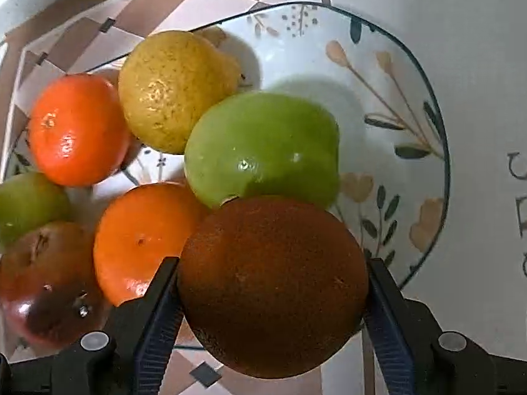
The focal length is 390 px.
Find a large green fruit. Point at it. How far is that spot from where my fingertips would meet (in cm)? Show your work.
Where the fingertips would meet: at (275, 273), depth ≈ 12.9 cm
Large green fruit: at (262, 149), depth ≈ 12.5 cm
Forward = object depth − fingertip depth = 12.5 − 12.9 = -0.4 cm
Right of the fingertips ≈ -0.4 cm
Down from the fingertips ≈ -4.2 cm
Distance = √(forward² + right² + down²) = √((-0.4)² + (-0.4)² + (-4.2)²) = 4.2 cm
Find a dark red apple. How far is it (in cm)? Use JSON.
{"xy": [47, 287], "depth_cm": 13.8}
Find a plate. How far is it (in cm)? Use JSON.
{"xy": [406, 118], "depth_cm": 15.2}
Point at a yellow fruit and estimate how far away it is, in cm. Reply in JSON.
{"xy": [172, 96], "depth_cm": 15.3}
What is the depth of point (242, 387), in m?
0.169
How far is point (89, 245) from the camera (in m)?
0.160
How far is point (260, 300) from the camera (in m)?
0.091
